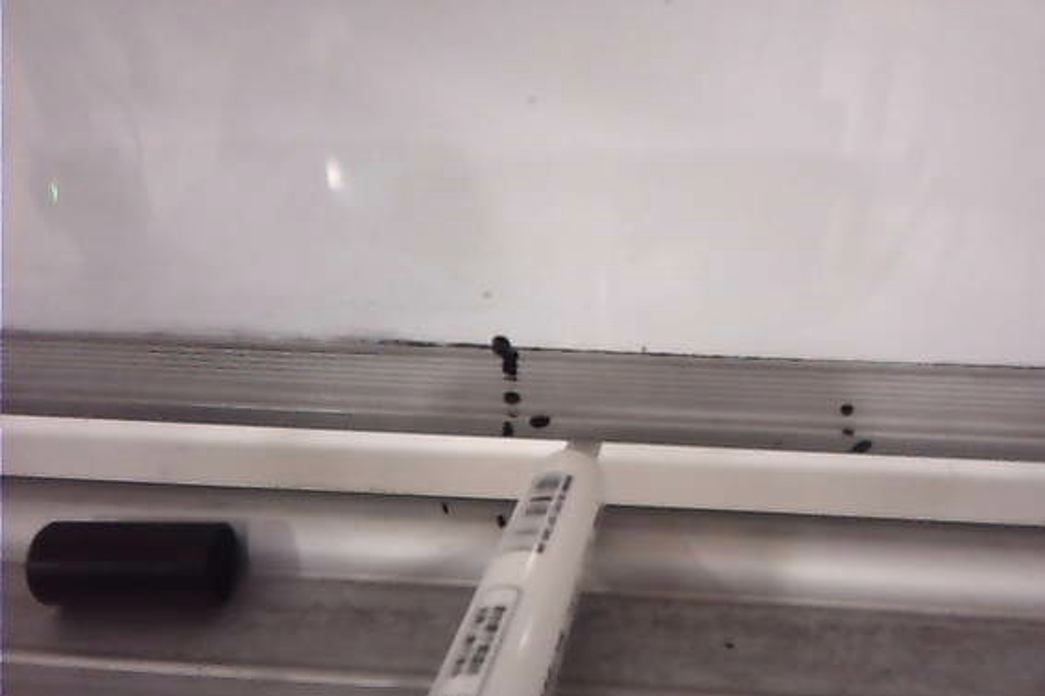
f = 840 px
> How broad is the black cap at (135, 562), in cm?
1.3 cm.
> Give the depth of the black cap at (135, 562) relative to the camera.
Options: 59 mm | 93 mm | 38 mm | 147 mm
147 mm
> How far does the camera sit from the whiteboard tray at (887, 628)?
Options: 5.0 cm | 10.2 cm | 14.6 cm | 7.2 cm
14.6 cm
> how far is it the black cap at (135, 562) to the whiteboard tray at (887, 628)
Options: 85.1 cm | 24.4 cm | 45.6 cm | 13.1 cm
13.1 cm
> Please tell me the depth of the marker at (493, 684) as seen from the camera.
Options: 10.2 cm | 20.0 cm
10.2 cm
